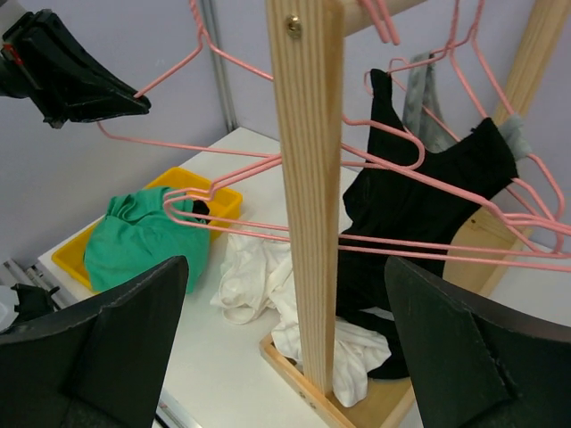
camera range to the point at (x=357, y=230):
63.2 centimeters
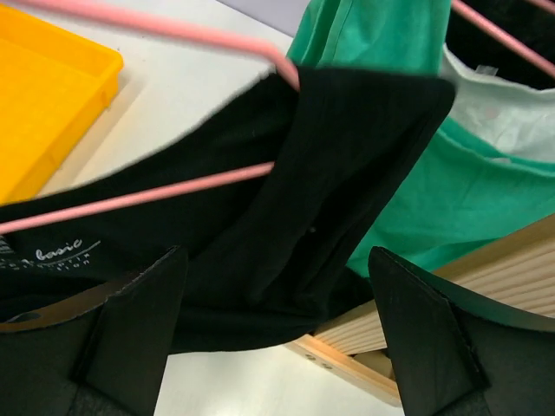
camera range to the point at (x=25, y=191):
40.8 centimeters
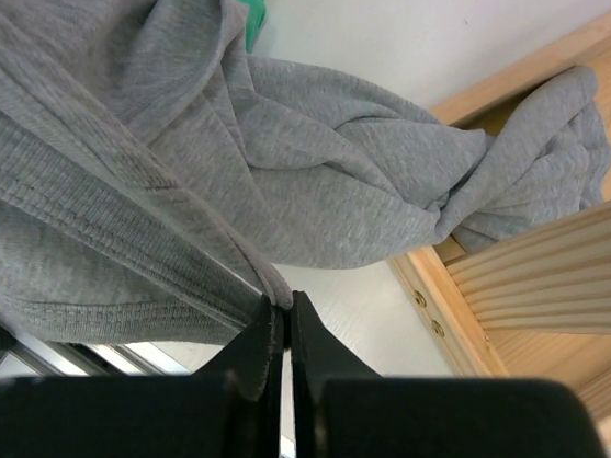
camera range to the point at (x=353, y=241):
24.4 centimeters
